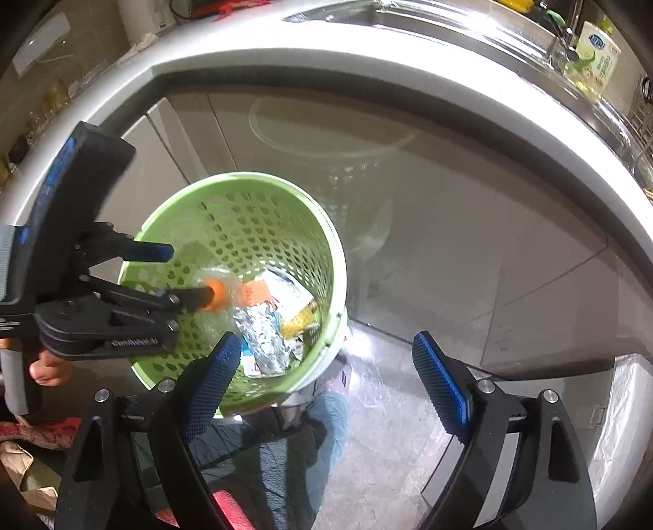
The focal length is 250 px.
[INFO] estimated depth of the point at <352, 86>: 14.3cm
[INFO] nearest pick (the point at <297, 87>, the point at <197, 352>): the point at <297, 87>
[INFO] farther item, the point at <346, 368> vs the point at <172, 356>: the point at <346, 368>
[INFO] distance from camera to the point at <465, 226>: 23.3cm
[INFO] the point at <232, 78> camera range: 16.8cm
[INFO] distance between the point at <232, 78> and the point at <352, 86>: 11.4cm
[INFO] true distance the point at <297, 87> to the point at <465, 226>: 20.9cm
